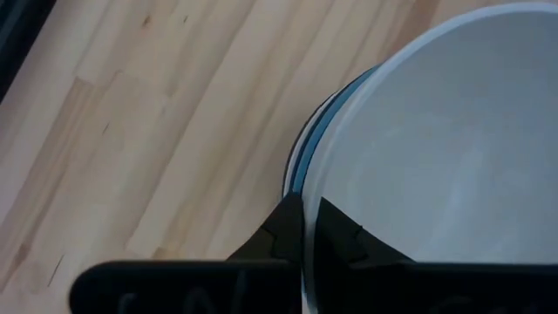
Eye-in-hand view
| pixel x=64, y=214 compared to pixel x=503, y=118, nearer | pixel x=503, y=118 |
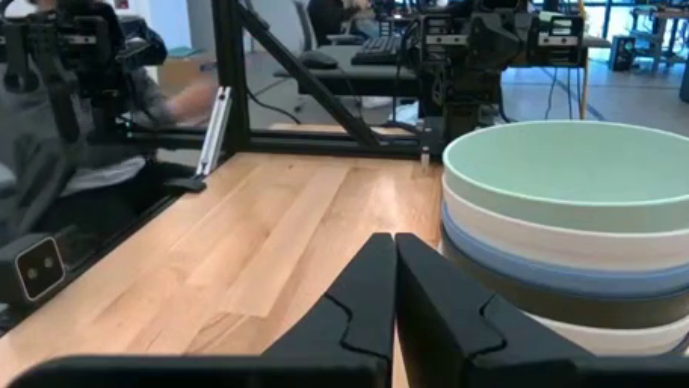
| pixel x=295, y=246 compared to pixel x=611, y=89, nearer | pixel x=295, y=246 |
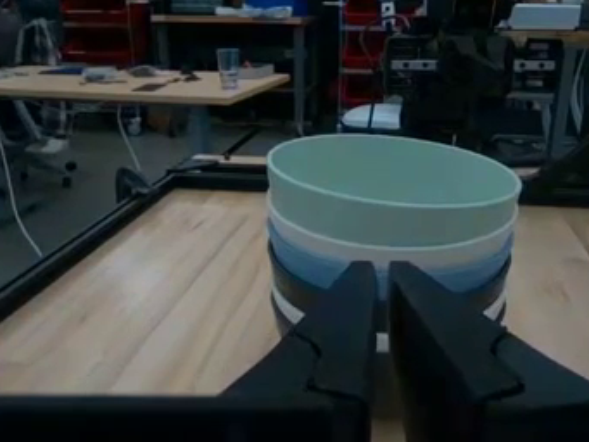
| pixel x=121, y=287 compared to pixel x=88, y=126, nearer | pixel x=121, y=287 |
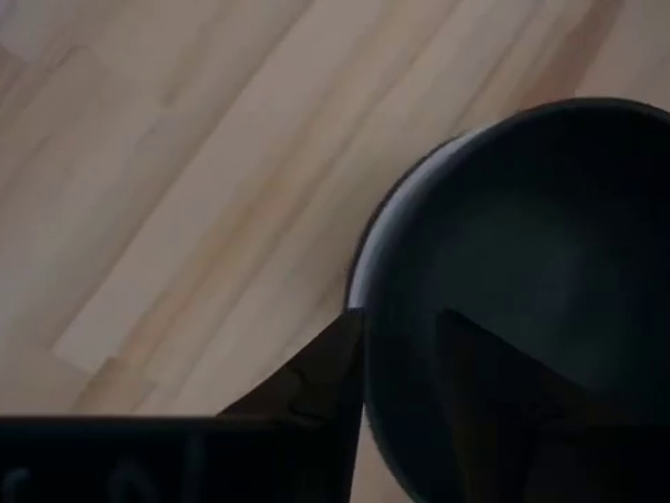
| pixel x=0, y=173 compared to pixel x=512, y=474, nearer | pixel x=512, y=474 |
